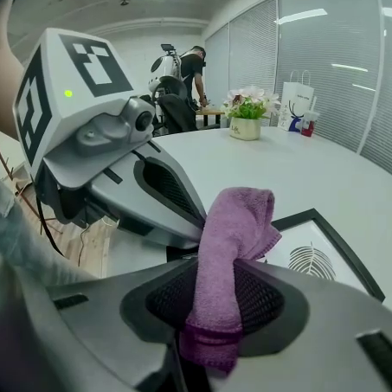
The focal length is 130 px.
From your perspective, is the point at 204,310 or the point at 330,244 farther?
the point at 330,244

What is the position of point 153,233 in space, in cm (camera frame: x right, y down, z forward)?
(-3.4, 2.9, 10.0)

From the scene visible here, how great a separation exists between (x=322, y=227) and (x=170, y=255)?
19.1 cm

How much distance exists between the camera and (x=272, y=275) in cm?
6.3

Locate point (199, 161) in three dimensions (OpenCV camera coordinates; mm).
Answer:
(7, -85, 315)

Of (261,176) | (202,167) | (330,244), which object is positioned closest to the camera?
(330,244)

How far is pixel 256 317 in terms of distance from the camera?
0.06 meters

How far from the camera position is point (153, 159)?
12.3 cm

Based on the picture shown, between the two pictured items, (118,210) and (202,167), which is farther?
(202,167)

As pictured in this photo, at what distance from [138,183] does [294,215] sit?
0.18m

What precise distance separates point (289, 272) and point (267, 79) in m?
1.96

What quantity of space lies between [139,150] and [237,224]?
0.370 feet

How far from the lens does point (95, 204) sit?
8.4 cm

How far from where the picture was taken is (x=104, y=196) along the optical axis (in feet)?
0.26

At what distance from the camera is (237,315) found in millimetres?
73

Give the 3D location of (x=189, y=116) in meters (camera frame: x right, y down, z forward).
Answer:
(-0.042, -0.433, 0.656)

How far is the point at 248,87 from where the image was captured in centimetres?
33.9

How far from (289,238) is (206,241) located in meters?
0.10

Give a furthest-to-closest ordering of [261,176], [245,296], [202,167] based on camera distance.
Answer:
[202,167] > [261,176] > [245,296]

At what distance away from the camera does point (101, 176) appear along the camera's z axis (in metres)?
0.08

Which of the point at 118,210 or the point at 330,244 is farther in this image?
the point at 330,244

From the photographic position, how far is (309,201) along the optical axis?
0.557ft

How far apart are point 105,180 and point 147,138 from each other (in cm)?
6.7
